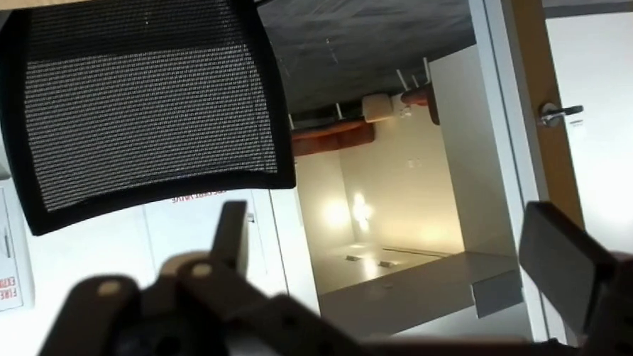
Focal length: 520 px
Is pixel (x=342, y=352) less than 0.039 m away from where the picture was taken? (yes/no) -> no
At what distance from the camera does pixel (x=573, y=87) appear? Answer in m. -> 4.06
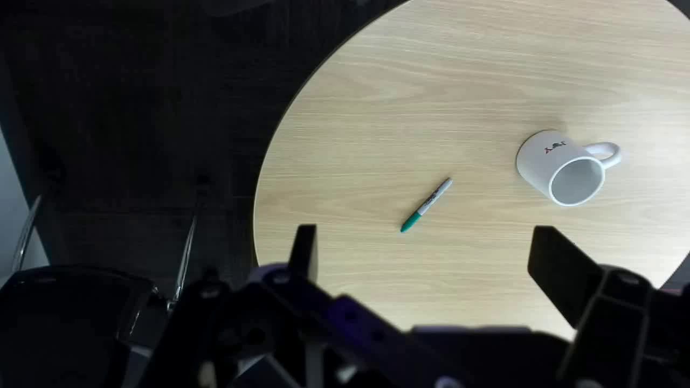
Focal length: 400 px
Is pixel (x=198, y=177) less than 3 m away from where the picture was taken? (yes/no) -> yes
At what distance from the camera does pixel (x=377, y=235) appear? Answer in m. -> 0.75
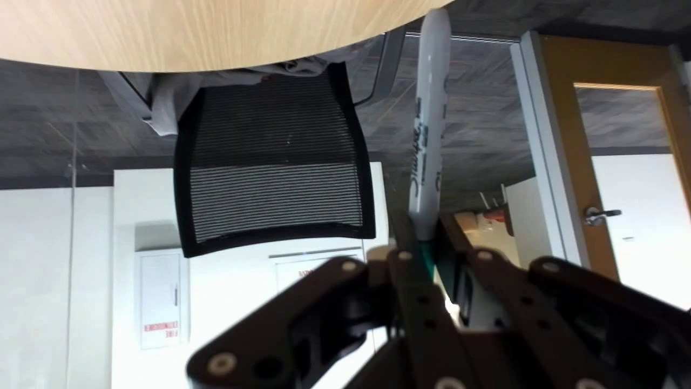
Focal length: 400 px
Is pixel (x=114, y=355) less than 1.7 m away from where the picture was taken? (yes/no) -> no
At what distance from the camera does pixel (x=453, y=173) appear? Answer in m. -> 4.27
